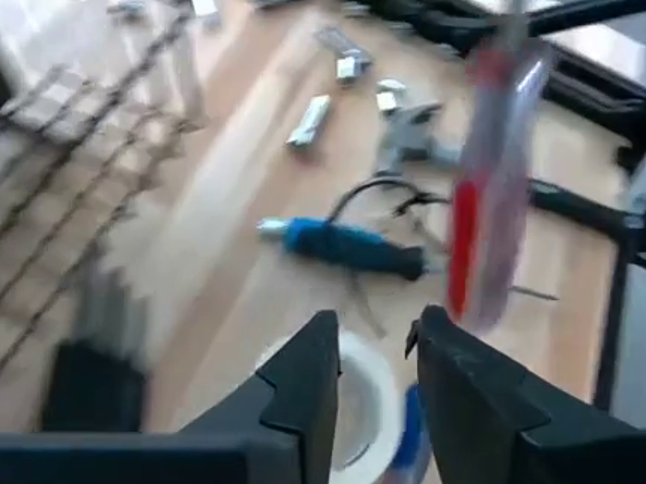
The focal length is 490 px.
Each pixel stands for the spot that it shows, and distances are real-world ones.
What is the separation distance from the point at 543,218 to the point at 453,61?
0.706ft

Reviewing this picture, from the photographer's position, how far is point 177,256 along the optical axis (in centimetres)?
40.3

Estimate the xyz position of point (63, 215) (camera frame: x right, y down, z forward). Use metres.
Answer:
(-0.211, -0.021, 0.399)

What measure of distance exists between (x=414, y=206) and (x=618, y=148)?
292 millimetres

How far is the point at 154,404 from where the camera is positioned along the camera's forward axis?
354mm

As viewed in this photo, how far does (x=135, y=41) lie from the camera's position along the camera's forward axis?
48.9cm

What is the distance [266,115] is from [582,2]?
34.5cm

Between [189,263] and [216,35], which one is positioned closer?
[189,263]

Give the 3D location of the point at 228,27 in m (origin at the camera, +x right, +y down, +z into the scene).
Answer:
(-0.100, -0.227, 0.519)

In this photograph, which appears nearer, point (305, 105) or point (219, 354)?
point (219, 354)

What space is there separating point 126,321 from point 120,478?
0.361 meters

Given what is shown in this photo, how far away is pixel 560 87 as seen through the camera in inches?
22.31

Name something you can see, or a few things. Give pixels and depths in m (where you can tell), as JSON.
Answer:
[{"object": "red screwdriver", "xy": [483, 187]}, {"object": "white tape", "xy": [368, 417], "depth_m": 0.374}]

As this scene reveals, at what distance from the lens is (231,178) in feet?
1.451

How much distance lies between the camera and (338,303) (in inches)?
16.20

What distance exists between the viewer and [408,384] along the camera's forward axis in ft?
1.292

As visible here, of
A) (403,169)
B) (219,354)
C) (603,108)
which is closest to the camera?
(219,354)

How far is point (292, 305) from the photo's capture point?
404mm
